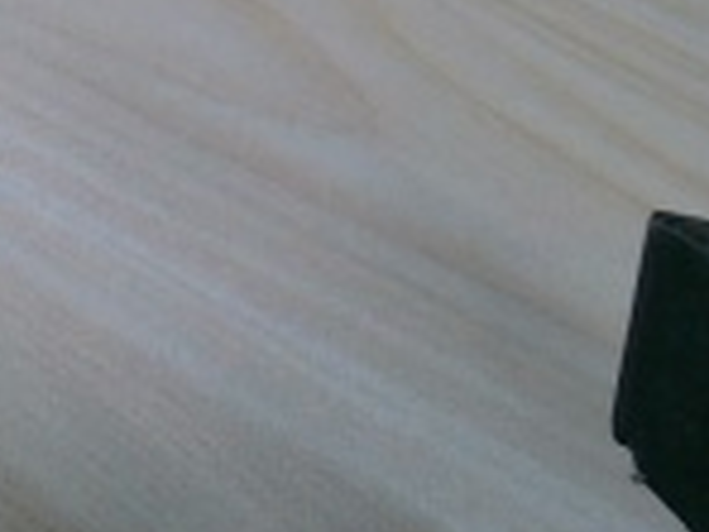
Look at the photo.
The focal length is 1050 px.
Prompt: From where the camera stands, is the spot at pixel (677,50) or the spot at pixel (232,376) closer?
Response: the spot at pixel (232,376)

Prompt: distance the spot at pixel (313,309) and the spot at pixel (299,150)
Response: around 0.026 metres

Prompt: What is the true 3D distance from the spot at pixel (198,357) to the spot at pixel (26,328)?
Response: around 0.024 metres

